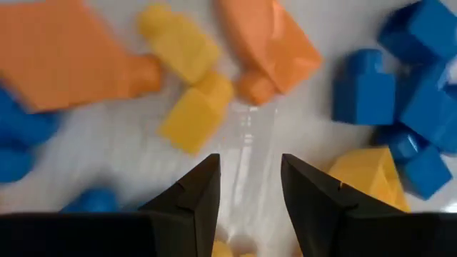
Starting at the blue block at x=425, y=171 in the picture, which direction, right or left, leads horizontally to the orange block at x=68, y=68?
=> left
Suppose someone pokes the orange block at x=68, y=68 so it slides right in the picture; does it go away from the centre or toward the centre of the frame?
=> toward the centre
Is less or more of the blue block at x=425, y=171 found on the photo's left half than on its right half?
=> less
